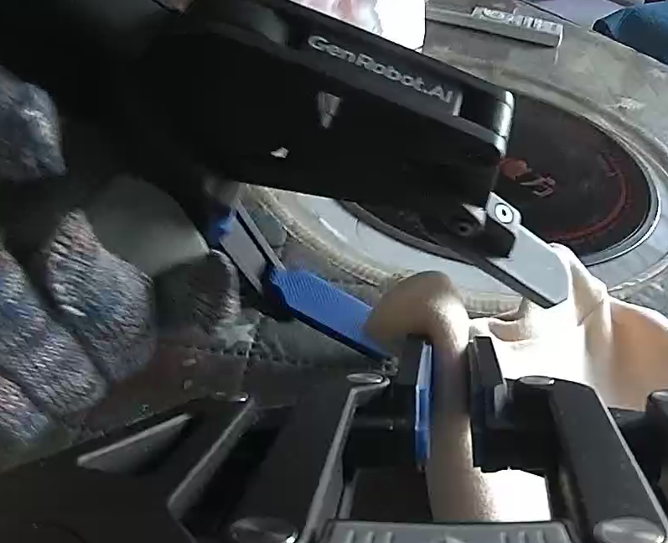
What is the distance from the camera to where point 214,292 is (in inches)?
6.92

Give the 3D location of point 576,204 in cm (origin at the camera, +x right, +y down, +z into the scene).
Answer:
(14.8, -4.0, 36.1)

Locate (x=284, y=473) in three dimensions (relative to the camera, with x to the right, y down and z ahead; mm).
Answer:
(-7, 24, 73)

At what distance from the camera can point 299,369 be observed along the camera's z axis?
25.5 centimetres

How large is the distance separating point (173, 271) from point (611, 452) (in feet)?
0.419

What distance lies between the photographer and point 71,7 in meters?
0.132

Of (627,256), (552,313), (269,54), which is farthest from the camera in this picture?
(627,256)

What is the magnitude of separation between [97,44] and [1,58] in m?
0.034

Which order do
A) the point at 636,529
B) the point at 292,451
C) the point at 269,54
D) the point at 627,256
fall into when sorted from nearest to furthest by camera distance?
the point at 636,529
the point at 292,451
the point at 269,54
the point at 627,256

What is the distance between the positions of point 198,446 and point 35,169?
3.71 inches

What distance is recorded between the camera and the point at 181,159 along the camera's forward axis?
16.0cm

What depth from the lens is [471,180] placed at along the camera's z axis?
5.85 inches

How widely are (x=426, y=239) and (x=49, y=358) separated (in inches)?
8.63

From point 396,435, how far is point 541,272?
12.4 centimetres

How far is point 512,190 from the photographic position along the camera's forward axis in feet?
1.204

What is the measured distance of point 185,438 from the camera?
0.085m

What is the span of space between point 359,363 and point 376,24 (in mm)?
305

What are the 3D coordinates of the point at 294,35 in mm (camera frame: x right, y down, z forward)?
(-11, -56, 142)

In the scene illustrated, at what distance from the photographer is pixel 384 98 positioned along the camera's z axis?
137 millimetres

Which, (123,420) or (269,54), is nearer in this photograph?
(269,54)

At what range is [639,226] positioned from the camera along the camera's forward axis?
345 mm

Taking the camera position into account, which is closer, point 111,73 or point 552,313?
point 111,73
